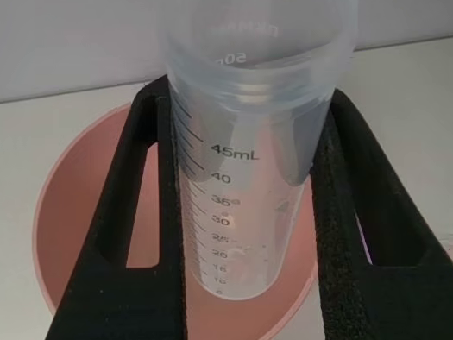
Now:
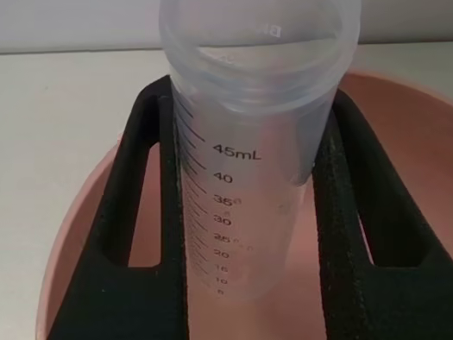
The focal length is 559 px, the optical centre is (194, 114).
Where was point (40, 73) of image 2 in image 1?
[31, 114]
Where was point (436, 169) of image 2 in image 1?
hidden
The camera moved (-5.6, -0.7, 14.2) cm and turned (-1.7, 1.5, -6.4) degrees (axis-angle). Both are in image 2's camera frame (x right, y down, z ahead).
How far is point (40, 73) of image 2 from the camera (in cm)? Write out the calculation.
In image 1: (31, 114)
Lens distortion: small
Corrected for the turn = (31, 114) rotated by (1.7, -1.5, 6.4) degrees = (17, 78)
Disparity in x = 17 - 40 = -23 px
Pixels from centre = 17 - 194 = -177 px
Depth = (focal length * move right - pixels from centre * move ahead) / disparity = (559 * (-5.6) - (-177) * 14.2) / (-23) = (-3130.4 - (-2513.4)) / (-23) = -617 / (-23) = 26.8 cm
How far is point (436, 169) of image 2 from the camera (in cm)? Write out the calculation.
In image 1: hidden, so can't triangulate
Depth: about 18.1 cm
